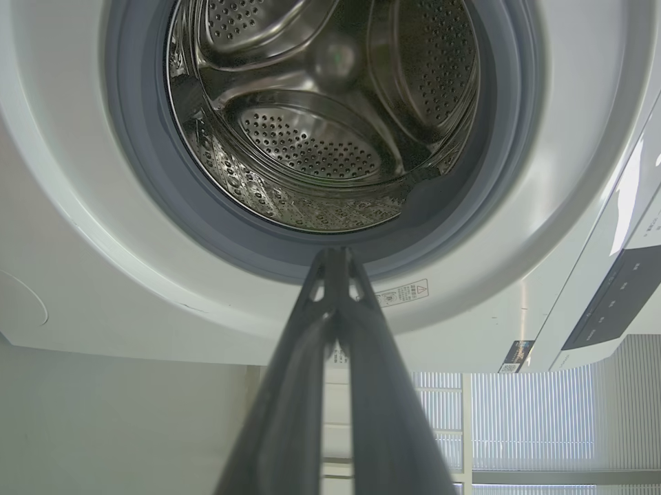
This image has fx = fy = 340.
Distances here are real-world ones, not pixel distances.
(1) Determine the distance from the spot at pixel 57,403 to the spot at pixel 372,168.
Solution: 73.7 cm.
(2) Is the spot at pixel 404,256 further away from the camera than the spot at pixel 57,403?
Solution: No.
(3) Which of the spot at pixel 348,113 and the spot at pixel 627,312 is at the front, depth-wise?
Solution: The spot at pixel 627,312.
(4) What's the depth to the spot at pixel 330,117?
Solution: 65.2 cm.
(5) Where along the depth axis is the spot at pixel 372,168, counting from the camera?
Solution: 72.1 cm.
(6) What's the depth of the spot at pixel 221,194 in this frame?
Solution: 39.8 cm.
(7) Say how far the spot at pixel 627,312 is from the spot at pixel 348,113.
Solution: 53.0 cm.
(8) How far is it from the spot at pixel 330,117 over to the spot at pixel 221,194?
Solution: 34.3 cm.
